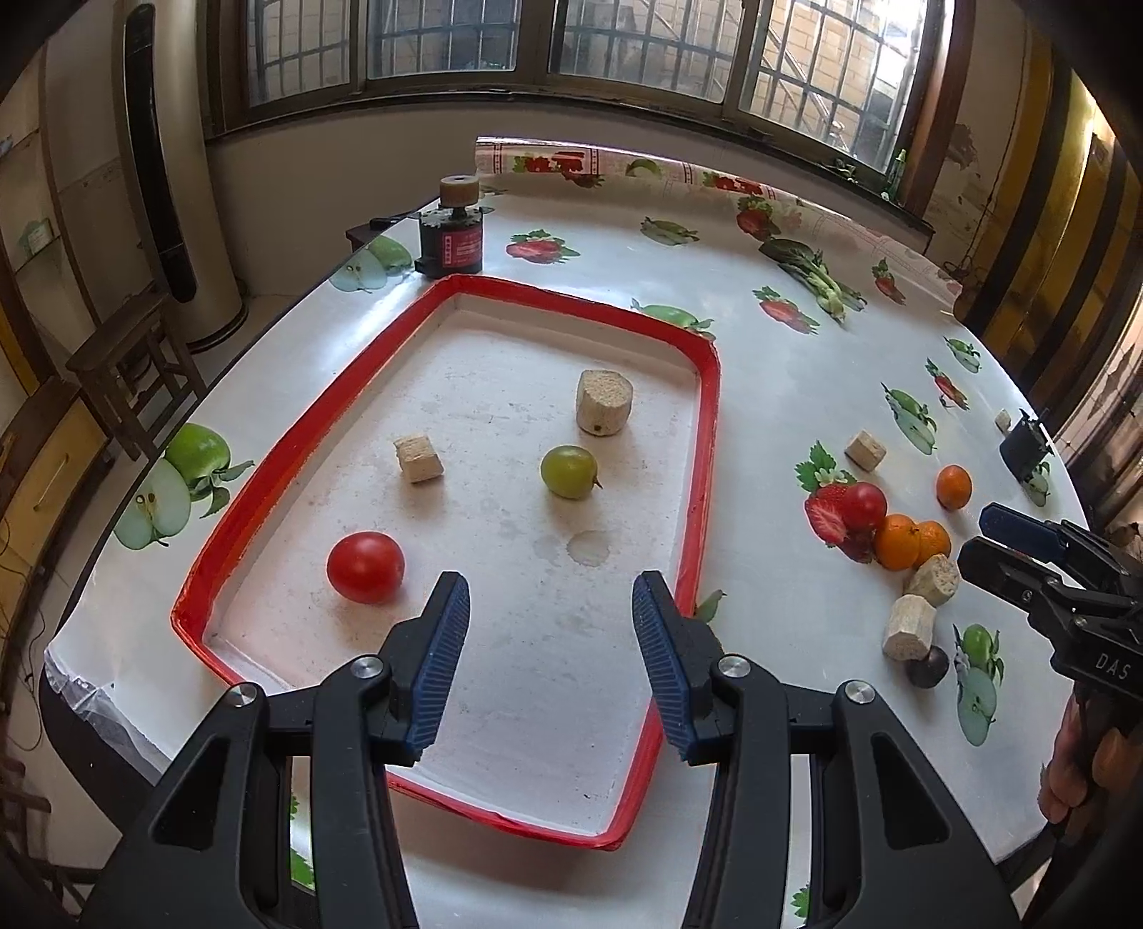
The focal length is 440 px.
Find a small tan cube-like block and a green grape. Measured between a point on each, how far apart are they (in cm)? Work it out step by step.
Small tan cube-like block: at (418, 459), depth ≈ 20.6 cm
Green grape: at (569, 469), depth ≈ 21.1 cm
Offset across the image ≈ 7.3 cm
Depth offset = 21.1 − 20.6 = 0.5 cm
Straight-line distance = √(offset across the image² + depth offset²) = √(7.3² + 0.5²) = 7.3 cm
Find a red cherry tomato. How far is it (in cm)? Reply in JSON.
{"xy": [366, 562], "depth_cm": 16.4}
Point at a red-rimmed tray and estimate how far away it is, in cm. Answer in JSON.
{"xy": [549, 717], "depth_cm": 15.7}
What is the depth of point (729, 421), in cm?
27.8
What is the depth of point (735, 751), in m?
0.055
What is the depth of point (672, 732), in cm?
7.4
